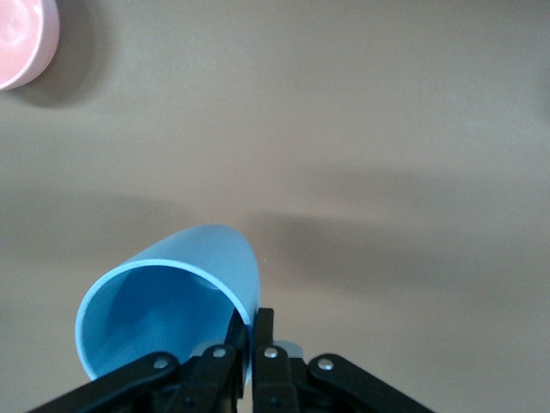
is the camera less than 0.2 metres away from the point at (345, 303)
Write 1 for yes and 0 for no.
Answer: 0
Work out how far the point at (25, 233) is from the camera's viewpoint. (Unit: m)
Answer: 0.366 metres
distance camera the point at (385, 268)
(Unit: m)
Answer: 0.370 metres
